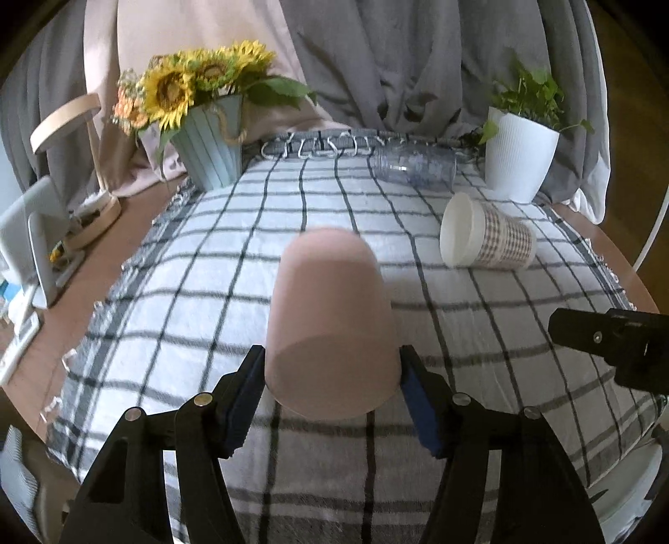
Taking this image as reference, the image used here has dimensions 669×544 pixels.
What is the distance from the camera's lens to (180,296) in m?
0.22

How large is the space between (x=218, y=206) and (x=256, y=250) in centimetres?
14.7

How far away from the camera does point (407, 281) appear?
227 millimetres

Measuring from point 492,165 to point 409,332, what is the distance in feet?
1.24

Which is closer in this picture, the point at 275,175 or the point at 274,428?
the point at 274,428

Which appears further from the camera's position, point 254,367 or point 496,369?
point 496,369

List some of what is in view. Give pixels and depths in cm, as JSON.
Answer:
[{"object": "sunflower vase", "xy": [208, 145], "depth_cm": 33.7}, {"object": "pink cup", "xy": [330, 321], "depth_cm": 9.6}]

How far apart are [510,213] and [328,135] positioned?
378 millimetres

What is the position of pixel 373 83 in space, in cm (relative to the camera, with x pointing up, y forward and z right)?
(38.6, 37.8, 8.1)

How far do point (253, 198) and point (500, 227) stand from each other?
1.071 feet

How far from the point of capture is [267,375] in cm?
9.4

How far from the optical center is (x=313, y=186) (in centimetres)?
37.6

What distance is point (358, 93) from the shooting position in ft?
1.32

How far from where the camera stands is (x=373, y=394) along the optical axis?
3.65 inches

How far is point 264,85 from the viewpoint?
0.34m

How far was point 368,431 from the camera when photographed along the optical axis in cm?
13.9

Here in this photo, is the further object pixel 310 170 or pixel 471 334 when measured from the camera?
pixel 310 170

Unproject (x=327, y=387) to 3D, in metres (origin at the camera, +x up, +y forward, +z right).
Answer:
(-0.039, 0.091, -0.001)
